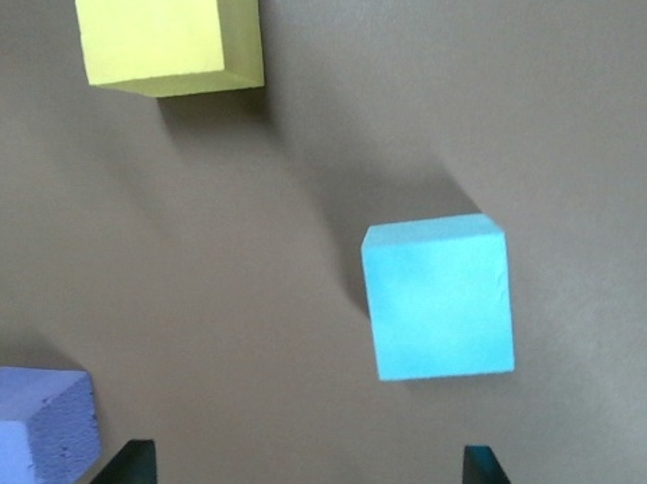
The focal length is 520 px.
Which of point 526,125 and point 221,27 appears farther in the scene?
point 526,125

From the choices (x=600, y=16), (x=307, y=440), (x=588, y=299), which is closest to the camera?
(x=600, y=16)

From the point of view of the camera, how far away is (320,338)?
0.292 meters

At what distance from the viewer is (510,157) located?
258 mm

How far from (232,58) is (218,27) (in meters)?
0.015

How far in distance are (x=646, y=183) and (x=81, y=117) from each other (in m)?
0.293

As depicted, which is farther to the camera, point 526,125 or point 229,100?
point 229,100

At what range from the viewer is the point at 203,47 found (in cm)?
21.3

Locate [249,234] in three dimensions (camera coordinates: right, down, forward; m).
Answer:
(-0.040, -0.004, 0.287)

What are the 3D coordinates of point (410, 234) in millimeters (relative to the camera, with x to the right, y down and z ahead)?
(40, -3, 235)

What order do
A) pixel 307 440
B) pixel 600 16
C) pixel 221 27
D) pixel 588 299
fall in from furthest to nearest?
pixel 307 440, pixel 588 299, pixel 600 16, pixel 221 27

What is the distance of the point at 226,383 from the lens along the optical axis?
1.006 ft

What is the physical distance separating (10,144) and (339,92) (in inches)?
7.33

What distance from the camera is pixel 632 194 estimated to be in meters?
0.252

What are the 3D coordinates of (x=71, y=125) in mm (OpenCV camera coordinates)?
(-136, -63, 290)

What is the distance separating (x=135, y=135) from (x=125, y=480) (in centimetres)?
20.3

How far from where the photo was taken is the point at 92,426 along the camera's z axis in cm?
32.0

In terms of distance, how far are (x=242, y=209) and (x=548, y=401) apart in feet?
0.651

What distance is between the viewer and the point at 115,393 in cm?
32.0

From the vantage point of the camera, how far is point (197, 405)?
12.31 inches

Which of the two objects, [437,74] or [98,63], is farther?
[437,74]

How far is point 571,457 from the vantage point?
28.3 centimetres

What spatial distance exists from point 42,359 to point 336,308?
18.8cm
